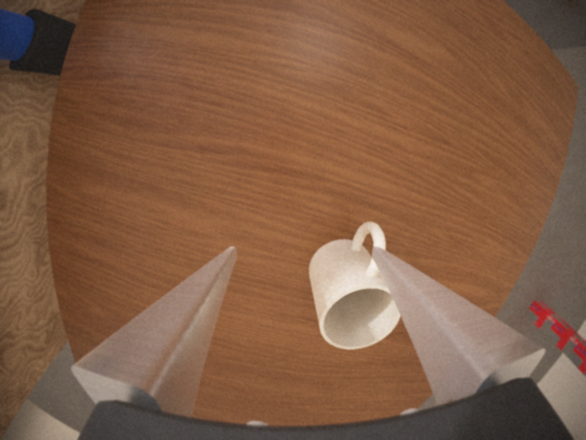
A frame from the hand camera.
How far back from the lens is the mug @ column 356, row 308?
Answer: About 0.267 m.
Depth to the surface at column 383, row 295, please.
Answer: About 0.242 m.
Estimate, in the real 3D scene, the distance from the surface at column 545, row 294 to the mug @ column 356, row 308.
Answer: About 2.478 m.
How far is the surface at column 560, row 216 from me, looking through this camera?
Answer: About 1.204 m.
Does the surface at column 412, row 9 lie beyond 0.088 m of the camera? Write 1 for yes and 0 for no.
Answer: 1
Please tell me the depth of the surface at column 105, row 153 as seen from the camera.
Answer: About 0.232 m.
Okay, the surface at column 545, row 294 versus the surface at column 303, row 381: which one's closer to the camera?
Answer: The surface at column 303, row 381.
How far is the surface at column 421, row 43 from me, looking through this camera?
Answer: About 0.211 m.
